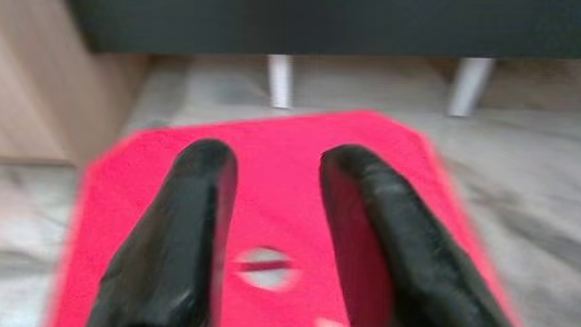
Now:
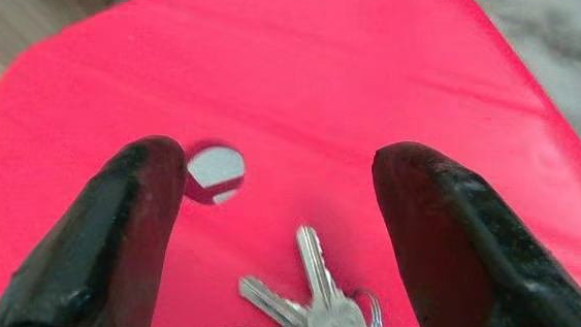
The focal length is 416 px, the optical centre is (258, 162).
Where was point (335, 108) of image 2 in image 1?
hidden
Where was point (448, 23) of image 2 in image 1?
[431, 202]
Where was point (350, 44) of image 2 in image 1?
hidden
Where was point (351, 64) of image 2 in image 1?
hidden
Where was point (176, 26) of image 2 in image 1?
[250, 150]
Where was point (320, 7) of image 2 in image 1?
hidden
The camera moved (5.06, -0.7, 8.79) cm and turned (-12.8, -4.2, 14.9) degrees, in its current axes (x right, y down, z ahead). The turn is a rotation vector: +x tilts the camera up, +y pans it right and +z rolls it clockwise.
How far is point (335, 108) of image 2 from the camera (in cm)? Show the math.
Same point in image 1: hidden, so can't triangulate
Depth ≈ 16.8 cm
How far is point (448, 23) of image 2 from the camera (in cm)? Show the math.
Same point in image 1: (431, 202)
Lens distortion: small
Without the rotation = (431, 202) rotated by (12.8, 4.2, -14.9) degrees = (463, 57)
Shift in y = 57 − 23 = 34 px
Pixels from centre = 57 − 162 = -105 px
Depth = (focal length × move down − pixels from centre × move ahead) / shift = (416 × (-0.7) − (-105) × 8.79) / 34 = (-291.2 − (-922.95)) / 34 = 631.75 / 34 = 18.6 cm
